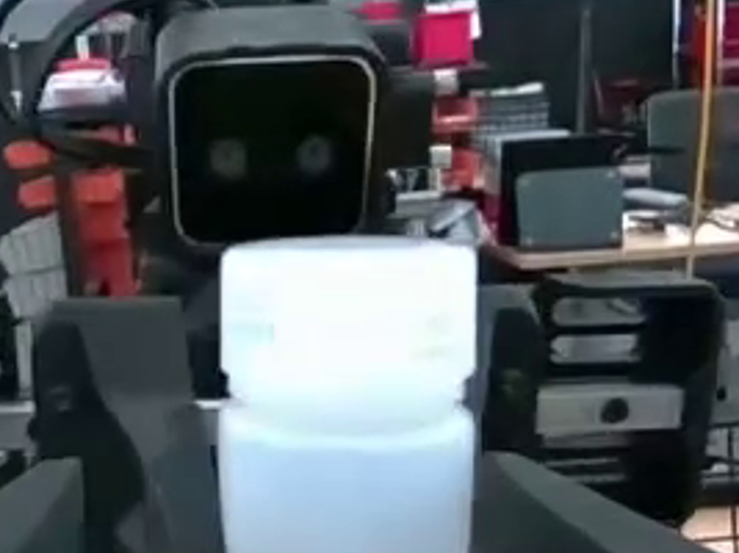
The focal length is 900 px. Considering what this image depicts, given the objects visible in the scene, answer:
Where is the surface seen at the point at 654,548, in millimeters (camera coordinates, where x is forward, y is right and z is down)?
(83, 24, 24)

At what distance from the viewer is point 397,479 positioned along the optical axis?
10.4cm

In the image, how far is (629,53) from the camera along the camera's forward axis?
4703 mm

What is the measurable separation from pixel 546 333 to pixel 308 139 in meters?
0.06

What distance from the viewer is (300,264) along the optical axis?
106 mm

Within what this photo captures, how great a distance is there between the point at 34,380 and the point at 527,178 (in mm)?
2033

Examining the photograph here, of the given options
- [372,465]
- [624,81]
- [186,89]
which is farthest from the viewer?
[624,81]

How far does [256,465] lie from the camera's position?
104 millimetres

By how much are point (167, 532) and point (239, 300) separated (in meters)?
0.04

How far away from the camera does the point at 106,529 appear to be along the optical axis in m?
0.14

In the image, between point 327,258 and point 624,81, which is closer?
point 327,258

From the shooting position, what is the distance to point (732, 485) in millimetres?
672

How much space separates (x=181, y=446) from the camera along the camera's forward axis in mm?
137

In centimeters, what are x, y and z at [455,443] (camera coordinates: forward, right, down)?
(10.8, 1.0, 2.0)

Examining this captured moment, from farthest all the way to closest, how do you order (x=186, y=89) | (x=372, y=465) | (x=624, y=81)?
(x=624, y=81) > (x=186, y=89) > (x=372, y=465)

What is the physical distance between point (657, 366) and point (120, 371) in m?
0.11

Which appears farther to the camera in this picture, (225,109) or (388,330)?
(225,109)

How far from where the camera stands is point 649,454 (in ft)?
0.66

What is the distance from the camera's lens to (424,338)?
0.348 ft

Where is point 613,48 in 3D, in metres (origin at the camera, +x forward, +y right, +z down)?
(4.687, 1.130, -1.090)

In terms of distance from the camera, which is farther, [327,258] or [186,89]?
[186,89]

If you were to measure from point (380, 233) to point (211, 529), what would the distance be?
105mm

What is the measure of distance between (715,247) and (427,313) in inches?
86.40
